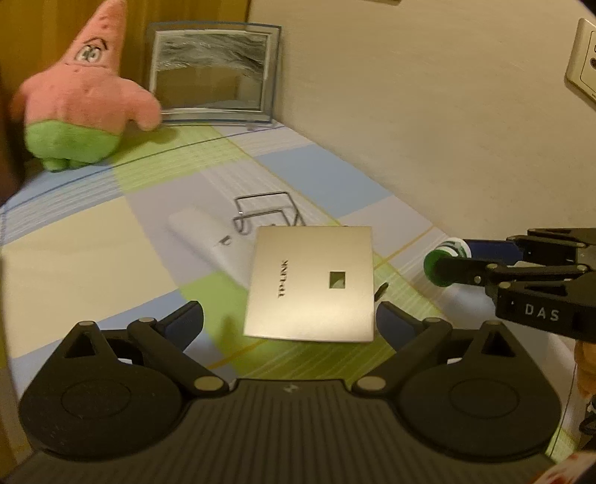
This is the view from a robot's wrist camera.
Q1. Distance from camera: which is greater, point (116, 56) or the gold TP-LINK box at (313, 285)?
A1. point (116, 56)

Q2. Quick one: depth of point (120, 48) (cm)? Roughly is fine. Spell it out.
A2. twenty-seven centimetres

Q3. Point (429, 227) is less than 60 centimetres from camera, true?
A3. yes

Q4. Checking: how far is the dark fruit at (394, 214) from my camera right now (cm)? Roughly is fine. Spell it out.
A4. not visible

